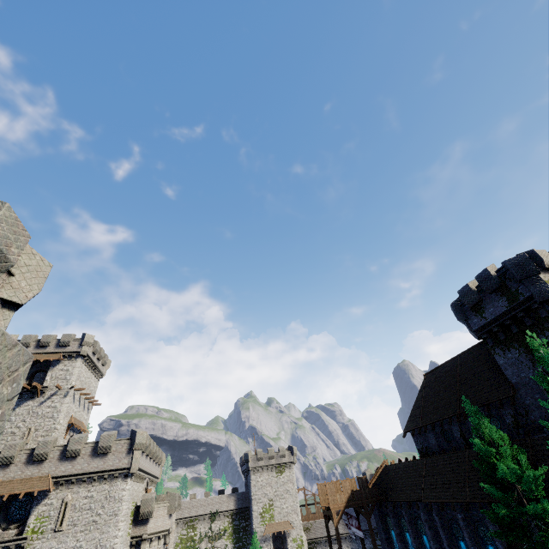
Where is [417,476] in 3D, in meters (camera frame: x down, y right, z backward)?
(20.69, 14.63, -28.11)

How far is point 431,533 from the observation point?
25078 mm

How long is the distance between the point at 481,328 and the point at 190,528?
63558 mm

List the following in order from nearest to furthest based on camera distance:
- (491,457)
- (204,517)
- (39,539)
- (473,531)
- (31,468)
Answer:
1. (491,457)
2. (473,531)
3. (39,539)
4. (31,468)
5. (204,517)

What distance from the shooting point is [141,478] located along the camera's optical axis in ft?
111

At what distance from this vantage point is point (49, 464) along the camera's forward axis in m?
28.8

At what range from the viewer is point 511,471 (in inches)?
599

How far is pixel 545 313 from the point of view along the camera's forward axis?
19.5 meters

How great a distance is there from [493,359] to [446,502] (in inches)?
504

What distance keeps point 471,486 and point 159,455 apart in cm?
4035

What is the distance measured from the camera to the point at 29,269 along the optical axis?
907 cm

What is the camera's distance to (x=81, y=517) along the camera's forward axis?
27.1 m

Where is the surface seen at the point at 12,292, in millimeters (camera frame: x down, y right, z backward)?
(565, -8025, -8406)

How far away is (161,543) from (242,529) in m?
31.3

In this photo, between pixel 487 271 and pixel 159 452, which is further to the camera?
pixel 159 452

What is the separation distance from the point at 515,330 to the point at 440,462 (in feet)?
47.8

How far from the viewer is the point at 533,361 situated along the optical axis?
66.8ft

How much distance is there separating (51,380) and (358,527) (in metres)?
43.1

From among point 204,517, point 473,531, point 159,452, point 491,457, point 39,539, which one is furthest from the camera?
point 204,517

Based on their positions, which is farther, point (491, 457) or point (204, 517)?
point (204, 517)

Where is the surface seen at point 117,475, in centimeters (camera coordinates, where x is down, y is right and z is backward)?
(2158, -1680, -2945)

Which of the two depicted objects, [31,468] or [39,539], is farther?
[31,468]

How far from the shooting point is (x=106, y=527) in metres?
27.0
